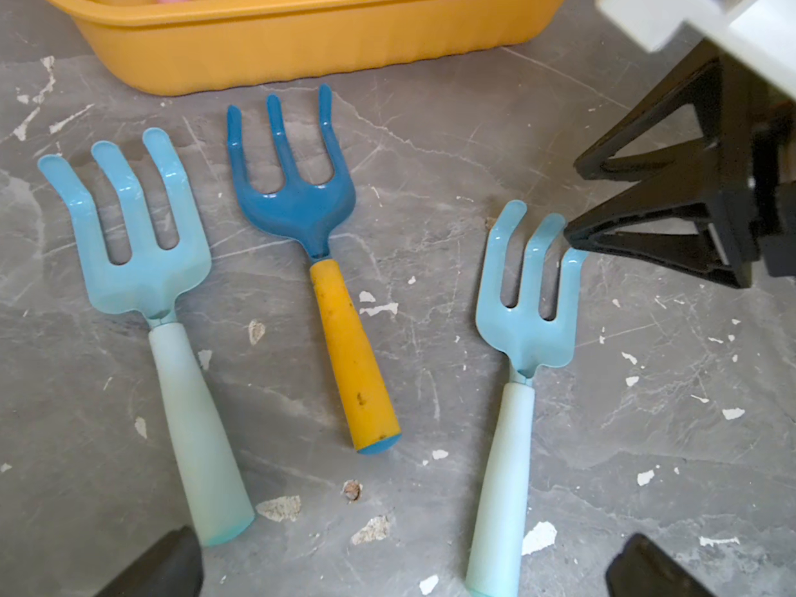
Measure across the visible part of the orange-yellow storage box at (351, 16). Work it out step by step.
Real size ≈ 29.8 cm
Endpoints: (70, 16), (553, 16)
Apparent size = 553 - 70 = 483 px
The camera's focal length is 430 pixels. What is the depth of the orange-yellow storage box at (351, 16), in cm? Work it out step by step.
Distance = focal length · real size / apparent size = 430 · 29.8 / 483 = 26.5 cm
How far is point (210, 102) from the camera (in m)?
0.285
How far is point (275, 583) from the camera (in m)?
0.209
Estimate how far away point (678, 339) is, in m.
0.287
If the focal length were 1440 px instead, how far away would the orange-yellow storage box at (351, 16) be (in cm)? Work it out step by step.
Distance = focal length · real size / apparent size = 1440 · 29.8 / 483 = 88.8 cm
